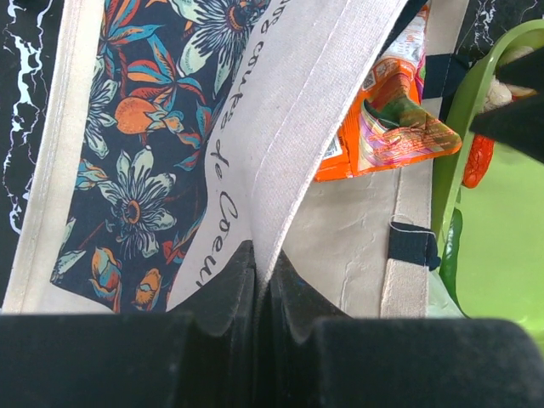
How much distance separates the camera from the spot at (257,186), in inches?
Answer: 5in
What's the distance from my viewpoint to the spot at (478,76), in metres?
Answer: 0.35m
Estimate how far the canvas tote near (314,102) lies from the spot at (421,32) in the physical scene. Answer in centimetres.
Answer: 20cm
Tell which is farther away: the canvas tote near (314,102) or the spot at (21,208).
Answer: the spot at (21,208)
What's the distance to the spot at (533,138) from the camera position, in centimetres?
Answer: 23cm
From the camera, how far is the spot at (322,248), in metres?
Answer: 0.29m
